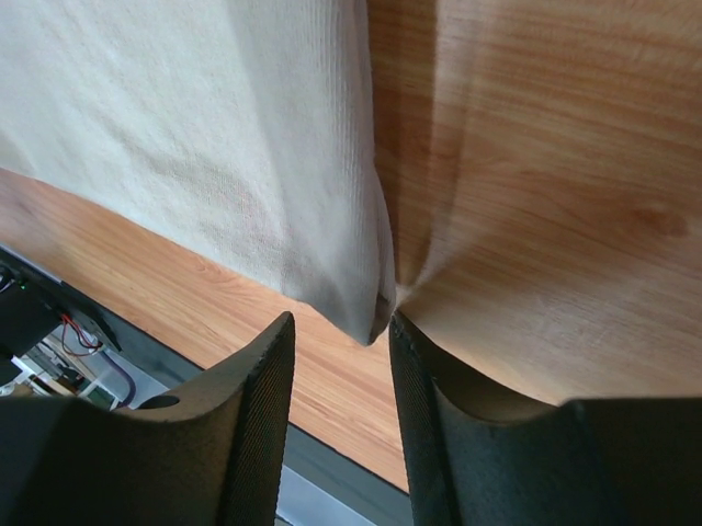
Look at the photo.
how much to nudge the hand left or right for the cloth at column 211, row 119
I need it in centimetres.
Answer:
left 3.4 cm
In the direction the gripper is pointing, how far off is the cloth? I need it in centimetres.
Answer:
~1.8 cm
